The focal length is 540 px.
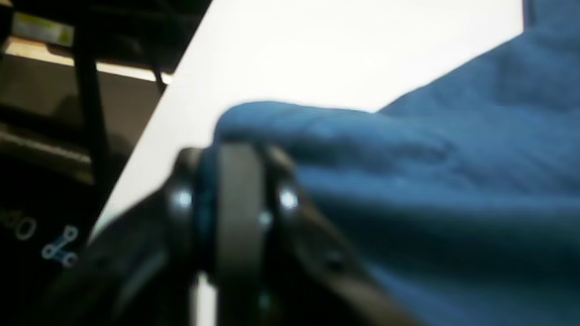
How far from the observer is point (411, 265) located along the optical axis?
221 millimetres

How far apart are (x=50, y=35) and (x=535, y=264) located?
0.451m

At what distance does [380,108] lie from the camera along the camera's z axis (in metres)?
0.292

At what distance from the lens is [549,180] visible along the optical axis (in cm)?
24.3

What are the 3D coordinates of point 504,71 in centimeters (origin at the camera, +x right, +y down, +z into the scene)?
(10.3, -4.3, 28.5)

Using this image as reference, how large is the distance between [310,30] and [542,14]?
12.0 centimetres

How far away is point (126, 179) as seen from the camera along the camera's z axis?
11.70 inches

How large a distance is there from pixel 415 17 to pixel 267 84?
89mm

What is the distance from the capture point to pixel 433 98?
285 mm

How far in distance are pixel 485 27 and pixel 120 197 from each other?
0.710ft

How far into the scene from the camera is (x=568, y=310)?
0.705ft

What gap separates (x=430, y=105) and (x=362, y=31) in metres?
0.066

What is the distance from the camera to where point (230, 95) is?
314 millimetres

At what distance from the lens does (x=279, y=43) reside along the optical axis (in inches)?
12.90

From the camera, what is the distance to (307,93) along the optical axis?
305mm

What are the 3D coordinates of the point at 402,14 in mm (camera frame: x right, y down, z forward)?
(61, -82, 321)

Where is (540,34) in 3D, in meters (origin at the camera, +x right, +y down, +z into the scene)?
(0.122, -0.062, 0.291)
